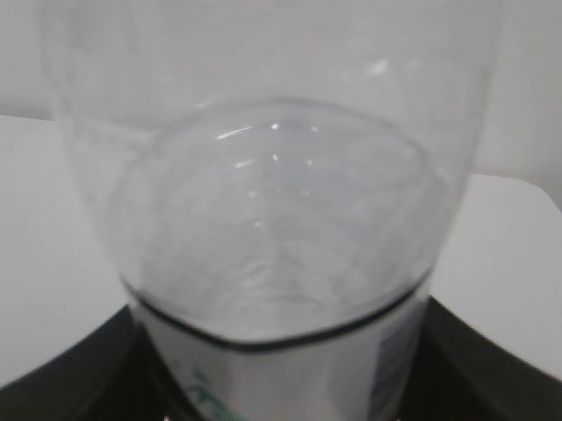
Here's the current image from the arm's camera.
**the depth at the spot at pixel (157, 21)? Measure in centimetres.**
36.0 centimetres

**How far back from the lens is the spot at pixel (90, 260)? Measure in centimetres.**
31.4 centimetres

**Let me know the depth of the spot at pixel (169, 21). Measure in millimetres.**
360 millimetres

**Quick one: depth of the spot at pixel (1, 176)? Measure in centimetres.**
38.8 centimetres

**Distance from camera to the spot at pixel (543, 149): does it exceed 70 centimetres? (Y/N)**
N

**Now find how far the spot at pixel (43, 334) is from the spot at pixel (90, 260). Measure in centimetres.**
6.4 centimetres

